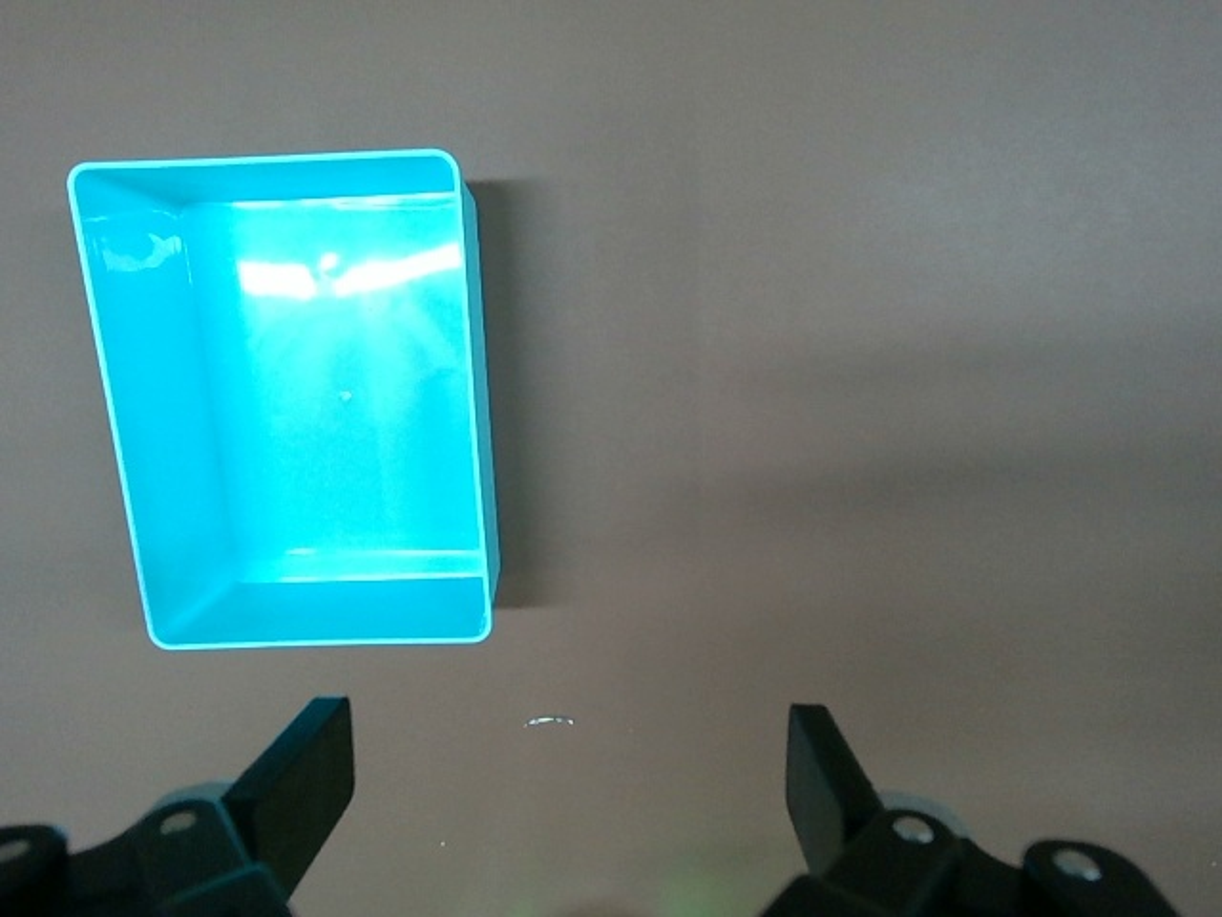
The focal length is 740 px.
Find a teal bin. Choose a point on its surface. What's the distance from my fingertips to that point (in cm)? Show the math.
Where the fingertips would meet: at (570, 746), depth ≈ 16.4 cm
Teal bin: at (287, 310), depth ≈ 56.0 cm
Ahead = object depth − fingertip depth = 56.0 − 16.4 = 39.6 cm
Right of the fingertips ≈ -24.1 cm
Down from the fingertips ≈ -18.1 cm
Straight-line distance = √(ahead² + right² + down²) = √(39.6² + (-24.1)² + (-18.1)²) = 49.8 cm
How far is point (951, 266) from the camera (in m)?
0.55
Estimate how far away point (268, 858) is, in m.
0.12
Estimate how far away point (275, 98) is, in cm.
52.7
